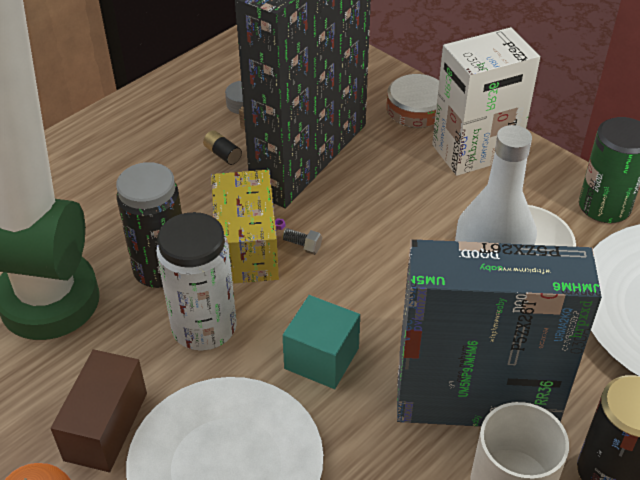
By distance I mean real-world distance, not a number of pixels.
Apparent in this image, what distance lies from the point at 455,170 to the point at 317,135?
0.190m

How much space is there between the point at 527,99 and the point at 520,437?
458 mm

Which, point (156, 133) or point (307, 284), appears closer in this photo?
point (307, 284)

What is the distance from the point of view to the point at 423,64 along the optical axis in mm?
2630

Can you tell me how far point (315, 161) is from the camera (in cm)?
120.5

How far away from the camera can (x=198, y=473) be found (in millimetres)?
922

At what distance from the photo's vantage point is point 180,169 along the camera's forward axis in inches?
48.74

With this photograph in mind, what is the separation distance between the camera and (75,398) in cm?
91.6

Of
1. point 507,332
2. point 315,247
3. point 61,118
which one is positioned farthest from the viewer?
point 61,118

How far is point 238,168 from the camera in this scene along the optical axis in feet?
4.065

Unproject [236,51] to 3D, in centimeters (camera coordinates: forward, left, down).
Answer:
(142.3, 12.7, -28.7)

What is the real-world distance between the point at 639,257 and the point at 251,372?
0.482 metres

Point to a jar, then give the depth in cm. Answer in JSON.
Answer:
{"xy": [146, 215], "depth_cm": 100.2}

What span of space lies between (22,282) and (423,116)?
1.891 feet

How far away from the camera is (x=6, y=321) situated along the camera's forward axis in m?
1.034

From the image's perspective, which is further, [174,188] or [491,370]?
[174,188]

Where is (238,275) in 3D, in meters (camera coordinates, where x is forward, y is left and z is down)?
(1.089, 0.095, 0.041)

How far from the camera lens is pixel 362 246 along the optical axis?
114.0cm
